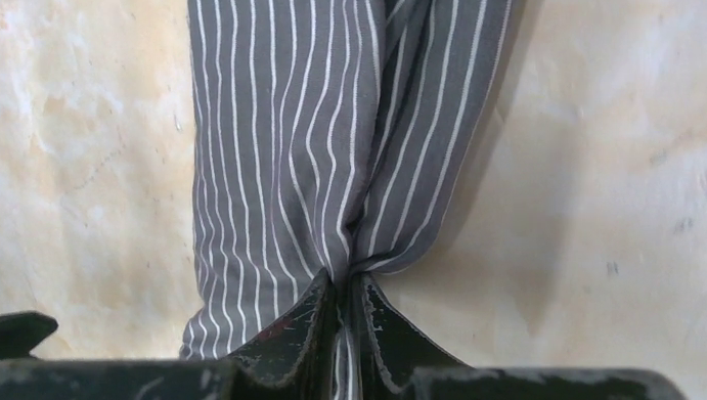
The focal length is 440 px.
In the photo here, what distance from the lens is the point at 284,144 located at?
0.147m

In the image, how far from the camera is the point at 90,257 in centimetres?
23.5

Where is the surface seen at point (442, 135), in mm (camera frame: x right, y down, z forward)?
(25, -18, 122)

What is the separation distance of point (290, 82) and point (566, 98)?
0.273ft

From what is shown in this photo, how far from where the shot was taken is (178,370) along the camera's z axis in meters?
0.033

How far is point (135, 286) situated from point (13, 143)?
0.362 feet

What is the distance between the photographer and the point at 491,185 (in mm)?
122

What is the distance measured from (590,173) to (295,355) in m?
0.083

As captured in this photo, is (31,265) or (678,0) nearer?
(678,0)

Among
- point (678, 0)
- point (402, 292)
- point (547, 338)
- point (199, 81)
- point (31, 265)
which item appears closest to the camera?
point (678, 0)

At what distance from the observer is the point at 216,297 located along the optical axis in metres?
0.190

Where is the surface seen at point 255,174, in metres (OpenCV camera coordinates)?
(-0.036, -0.009, 0.163)

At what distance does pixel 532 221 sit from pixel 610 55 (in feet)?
0.144

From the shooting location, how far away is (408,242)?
0.438 ft

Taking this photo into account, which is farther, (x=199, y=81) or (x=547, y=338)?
(x=199, y=81)

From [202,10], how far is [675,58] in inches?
5.55

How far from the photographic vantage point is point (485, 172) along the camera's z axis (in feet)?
0.399

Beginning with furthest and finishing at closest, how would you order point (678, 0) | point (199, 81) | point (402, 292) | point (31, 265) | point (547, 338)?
1. point (31, 265)
2. point (199, 81)
3. point (402, 292)
4. point (547, 338)
5. point (678, 0)

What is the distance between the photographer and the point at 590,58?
0.339 feet

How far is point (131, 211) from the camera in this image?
0.206 metres

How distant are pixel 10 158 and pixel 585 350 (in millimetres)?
296

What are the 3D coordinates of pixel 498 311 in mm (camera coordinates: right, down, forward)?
(43, 33, 129)

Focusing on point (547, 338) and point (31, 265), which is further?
point (31, 265)
